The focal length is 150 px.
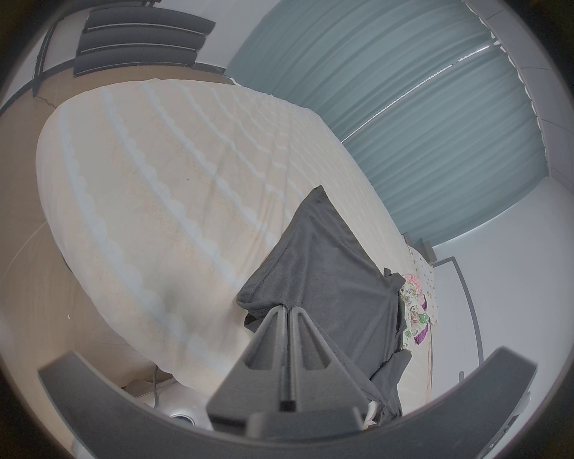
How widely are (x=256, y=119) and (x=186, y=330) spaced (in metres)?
0.458

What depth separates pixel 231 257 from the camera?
0.557ft

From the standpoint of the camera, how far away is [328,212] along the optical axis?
359 mm

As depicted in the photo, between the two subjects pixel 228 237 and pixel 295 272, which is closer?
pixel 228 237

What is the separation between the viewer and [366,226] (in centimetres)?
56.2

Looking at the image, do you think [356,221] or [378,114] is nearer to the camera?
[356,221]

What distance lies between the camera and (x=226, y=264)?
161 millimetres

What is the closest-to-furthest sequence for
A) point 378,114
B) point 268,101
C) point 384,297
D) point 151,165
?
point 151,165
point 384,297
point 268,101
point 378,114

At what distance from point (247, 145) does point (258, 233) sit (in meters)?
0.190

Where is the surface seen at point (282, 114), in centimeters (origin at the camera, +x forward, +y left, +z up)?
(49.9, 1.5, 43.0)

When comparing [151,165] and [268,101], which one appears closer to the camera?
[151,165]

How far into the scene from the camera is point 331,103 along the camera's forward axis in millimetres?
1208

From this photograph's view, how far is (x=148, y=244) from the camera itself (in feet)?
0.378

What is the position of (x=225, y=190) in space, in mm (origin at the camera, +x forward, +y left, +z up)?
(202, 83, 54)

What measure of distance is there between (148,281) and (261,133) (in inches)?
14.46

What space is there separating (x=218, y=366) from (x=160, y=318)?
7.0 cm

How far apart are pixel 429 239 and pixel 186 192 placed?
2.409 m

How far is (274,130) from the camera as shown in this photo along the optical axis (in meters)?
0.392

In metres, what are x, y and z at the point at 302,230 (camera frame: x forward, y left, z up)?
(0.264, -0.028, -0.002)

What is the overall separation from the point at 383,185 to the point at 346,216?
136.4 cm

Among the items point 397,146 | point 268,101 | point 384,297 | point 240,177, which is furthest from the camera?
point 397,146

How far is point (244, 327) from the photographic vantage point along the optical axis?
0.143 meters

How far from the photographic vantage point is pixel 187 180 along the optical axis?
0.551 ft
